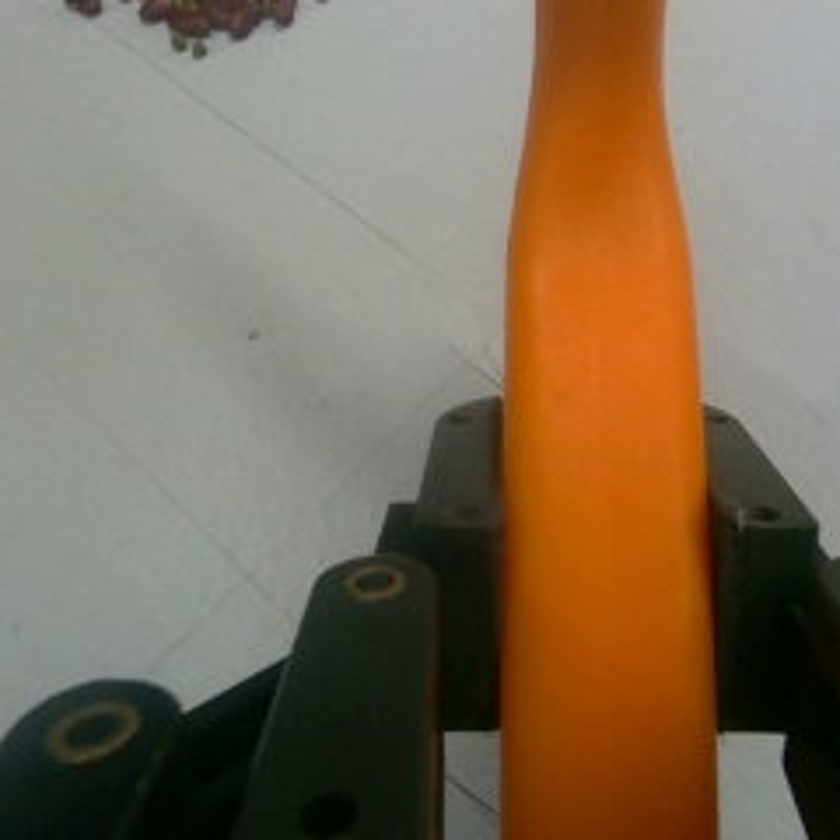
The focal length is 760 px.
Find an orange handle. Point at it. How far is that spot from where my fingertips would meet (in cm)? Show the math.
Where the fingertips would meet: pixel (573, 463), depth: about 11.2 cm
Orange handle: pixel (610, 656), depth: about 7.7 cm
Ahead = object depth - fingertip depth = 7.7 - 11.2 = -3.5 cm
Right of the fingertips: about 0.1 cm
Down from the fingertips: about 1.8 cm
Distance = sqrt(ahead^2 + right^2 + down^2) = sqrt((-3.5)^2 + 0.1^2 + 1.8^2) = 3.9 cm
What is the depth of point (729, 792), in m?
0.17
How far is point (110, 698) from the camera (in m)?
0.06
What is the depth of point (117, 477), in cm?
19.4
